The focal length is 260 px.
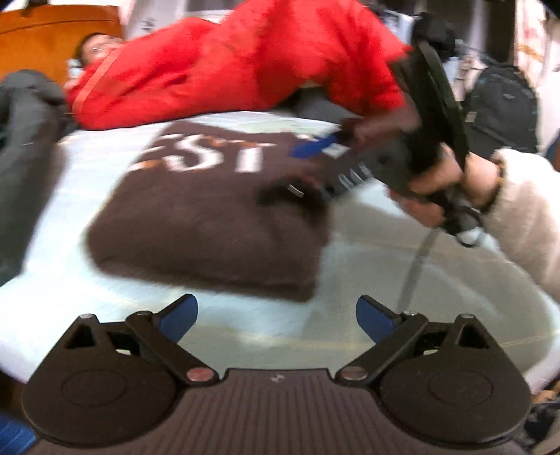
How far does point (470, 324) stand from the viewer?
72 mm

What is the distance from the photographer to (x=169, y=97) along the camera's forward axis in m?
0.552

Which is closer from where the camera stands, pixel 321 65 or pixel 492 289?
pixel 492 289

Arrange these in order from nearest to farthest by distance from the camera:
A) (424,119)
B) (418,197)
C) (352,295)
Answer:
(424,119)
(418,197)
(352,295)

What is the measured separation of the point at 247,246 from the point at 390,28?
2.029 m

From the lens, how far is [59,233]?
237mm

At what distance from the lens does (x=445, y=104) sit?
126mm

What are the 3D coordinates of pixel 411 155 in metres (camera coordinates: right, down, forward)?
(0.099, -0.061, 0.170)

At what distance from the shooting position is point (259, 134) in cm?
36.9

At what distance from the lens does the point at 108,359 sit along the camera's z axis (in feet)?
0.184

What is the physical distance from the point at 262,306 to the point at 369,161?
141 mm

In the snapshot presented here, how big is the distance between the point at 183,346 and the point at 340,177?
170 millimetres

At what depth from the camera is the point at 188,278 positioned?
21.3cm

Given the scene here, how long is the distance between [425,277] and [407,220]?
112mm

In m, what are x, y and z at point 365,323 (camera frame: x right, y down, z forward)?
(0.045, 0.045, 0.125)

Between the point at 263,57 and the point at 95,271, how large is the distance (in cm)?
65.1

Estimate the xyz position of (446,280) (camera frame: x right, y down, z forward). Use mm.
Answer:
(195, 50, 255)

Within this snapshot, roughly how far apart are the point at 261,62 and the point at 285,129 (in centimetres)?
21.4

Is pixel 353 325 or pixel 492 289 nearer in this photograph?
pixel 353 325

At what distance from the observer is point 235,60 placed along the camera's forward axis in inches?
22.17

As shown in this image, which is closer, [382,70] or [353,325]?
[353,325]

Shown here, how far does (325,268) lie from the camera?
253 millimetres

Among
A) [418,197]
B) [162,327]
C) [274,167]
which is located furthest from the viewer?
[274,167]
